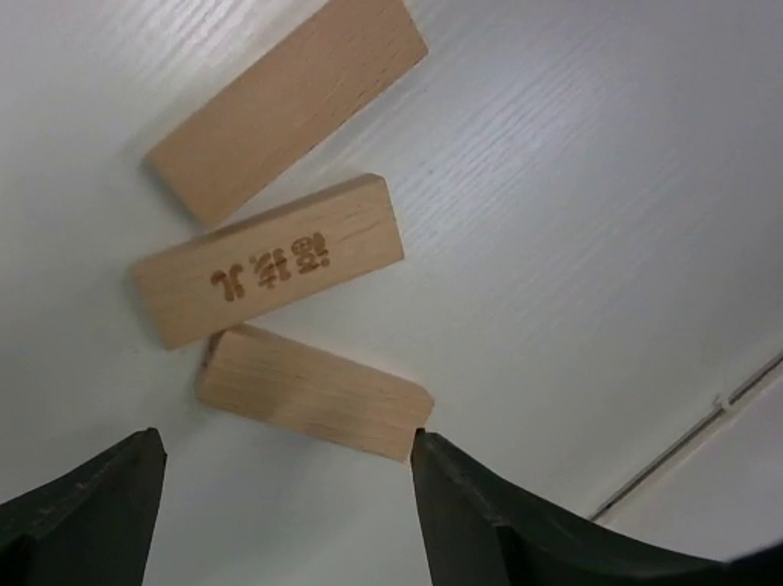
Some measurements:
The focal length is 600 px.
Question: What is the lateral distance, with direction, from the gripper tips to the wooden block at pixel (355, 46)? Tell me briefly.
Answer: Just about 0.019 m right.

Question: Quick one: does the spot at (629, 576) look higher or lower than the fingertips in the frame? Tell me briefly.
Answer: In the frame, the spot at (629, 576) appears lower than the fingertips.

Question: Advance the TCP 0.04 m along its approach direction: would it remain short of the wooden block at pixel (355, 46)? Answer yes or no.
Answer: yes

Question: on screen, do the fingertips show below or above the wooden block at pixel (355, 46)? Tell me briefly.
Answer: In the camera image, the fingertips are below the wooden block at pixel (355, 46).

